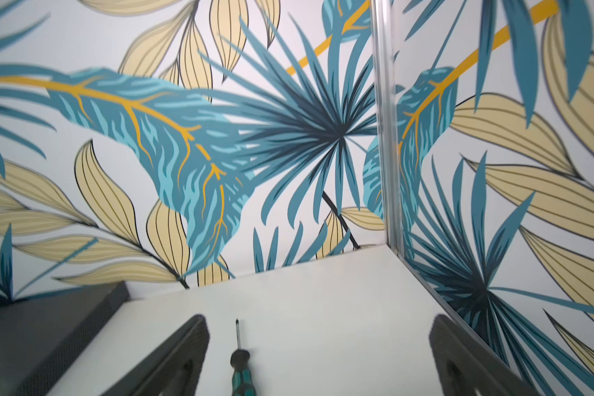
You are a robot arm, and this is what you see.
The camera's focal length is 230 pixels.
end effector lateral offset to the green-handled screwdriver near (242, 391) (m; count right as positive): -0.091
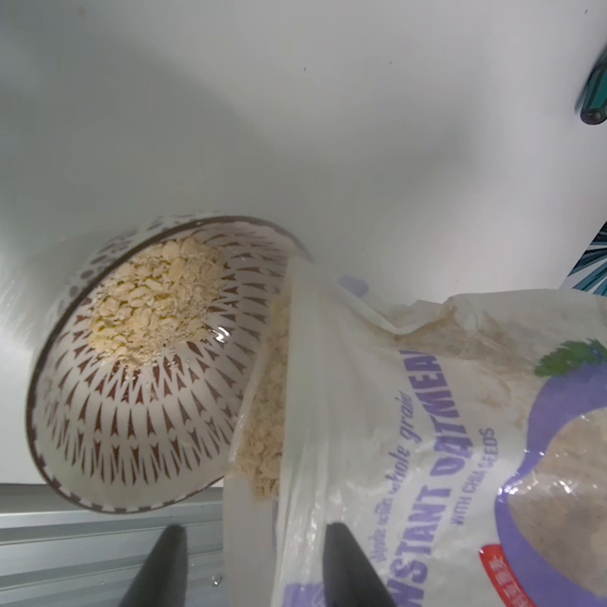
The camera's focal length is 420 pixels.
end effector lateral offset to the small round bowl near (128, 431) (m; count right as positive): -0.052
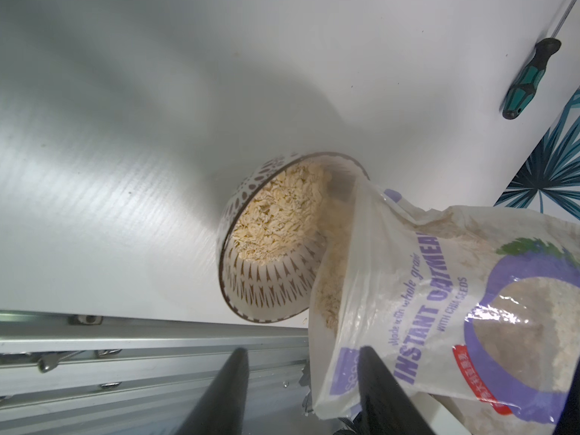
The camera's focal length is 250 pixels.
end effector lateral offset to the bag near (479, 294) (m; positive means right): 0.090
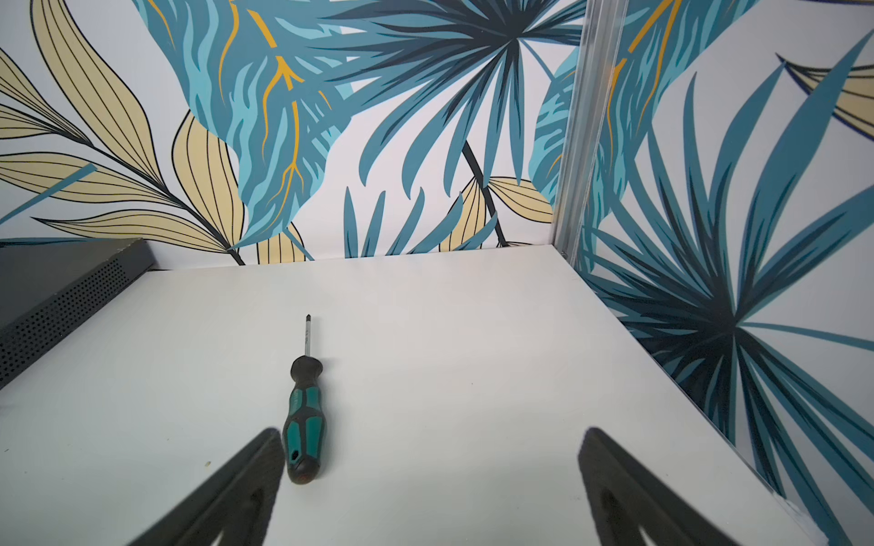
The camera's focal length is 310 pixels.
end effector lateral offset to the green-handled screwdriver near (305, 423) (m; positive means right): -0.089
